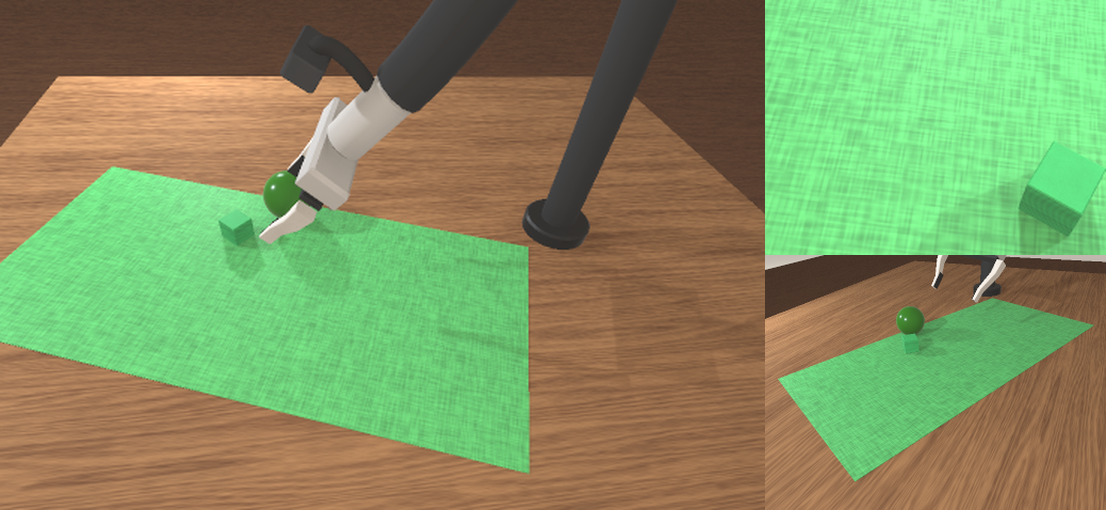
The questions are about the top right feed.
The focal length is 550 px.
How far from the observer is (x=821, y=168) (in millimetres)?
292

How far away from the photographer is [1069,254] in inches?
10.55

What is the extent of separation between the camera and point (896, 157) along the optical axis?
29.6 cm

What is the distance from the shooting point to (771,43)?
33.6 centimetres

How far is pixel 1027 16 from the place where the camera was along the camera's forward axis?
352mm
